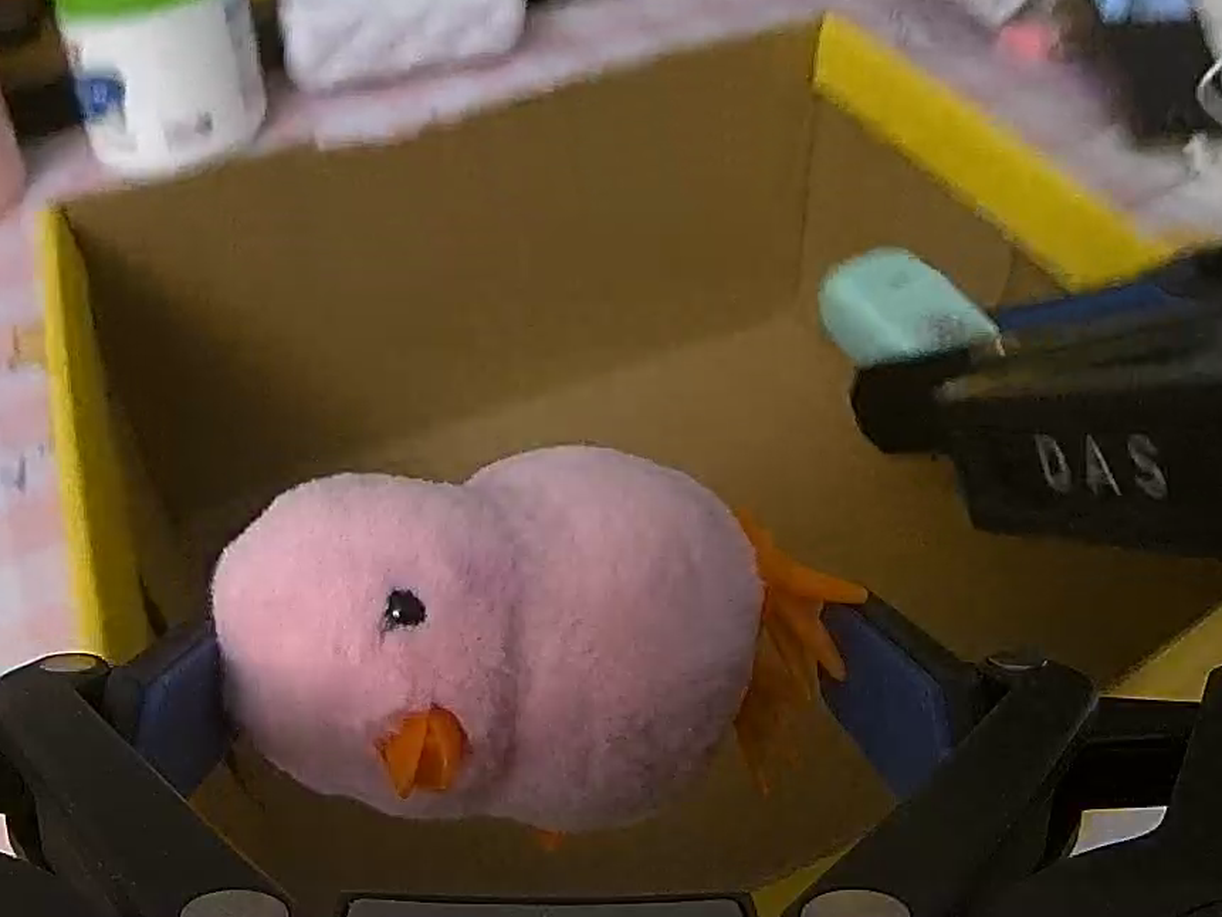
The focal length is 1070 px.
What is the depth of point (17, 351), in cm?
39.3
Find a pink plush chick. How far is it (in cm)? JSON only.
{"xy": [541, 643], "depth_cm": 11.6}
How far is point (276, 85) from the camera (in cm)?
54.2
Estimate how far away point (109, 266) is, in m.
0.264
